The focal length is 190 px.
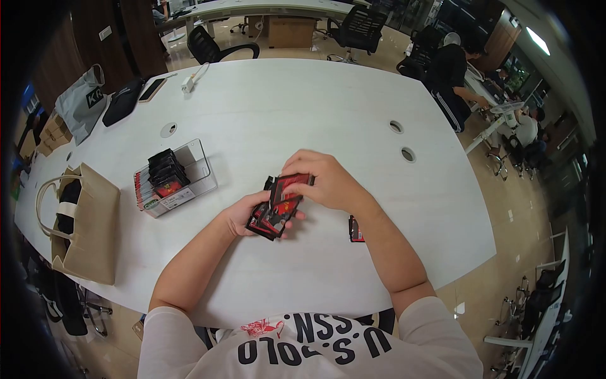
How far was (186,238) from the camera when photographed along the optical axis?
0.355 meters

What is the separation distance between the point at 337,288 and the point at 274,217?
0.205 metres

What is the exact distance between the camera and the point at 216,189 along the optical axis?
44.1cm

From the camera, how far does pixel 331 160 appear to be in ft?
0.989

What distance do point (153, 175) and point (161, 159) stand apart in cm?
4.1

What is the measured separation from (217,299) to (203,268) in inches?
3.31

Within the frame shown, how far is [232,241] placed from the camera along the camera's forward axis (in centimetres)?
37.3

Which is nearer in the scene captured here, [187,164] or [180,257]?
[180,257]

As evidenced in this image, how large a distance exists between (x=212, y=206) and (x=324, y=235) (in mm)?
270

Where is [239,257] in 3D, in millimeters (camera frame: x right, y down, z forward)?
(-144, 148, 378)

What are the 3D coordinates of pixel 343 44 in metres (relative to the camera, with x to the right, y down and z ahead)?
(0.422, -1.662, 1.756)

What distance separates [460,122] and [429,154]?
1404mm

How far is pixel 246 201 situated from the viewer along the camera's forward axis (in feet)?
1.144

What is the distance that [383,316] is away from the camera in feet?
1.587

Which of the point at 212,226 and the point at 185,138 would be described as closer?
the point at 212,226

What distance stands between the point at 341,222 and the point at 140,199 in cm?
47.8

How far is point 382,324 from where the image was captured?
1.523 feet

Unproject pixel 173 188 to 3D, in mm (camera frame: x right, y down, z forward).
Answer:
(-287, 0, 346)

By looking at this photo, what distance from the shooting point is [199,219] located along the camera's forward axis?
1.274ft

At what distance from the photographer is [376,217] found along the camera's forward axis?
0.309m
